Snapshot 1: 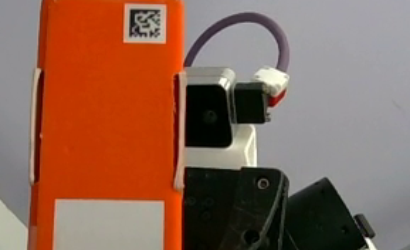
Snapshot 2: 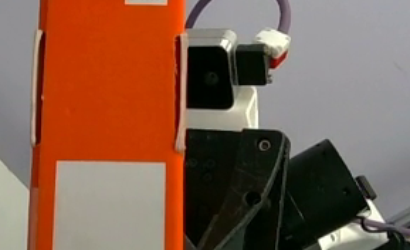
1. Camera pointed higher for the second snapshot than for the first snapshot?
no
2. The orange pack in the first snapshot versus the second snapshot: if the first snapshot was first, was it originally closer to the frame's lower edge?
yes
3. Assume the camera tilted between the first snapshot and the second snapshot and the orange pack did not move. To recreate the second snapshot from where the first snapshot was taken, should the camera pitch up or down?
down
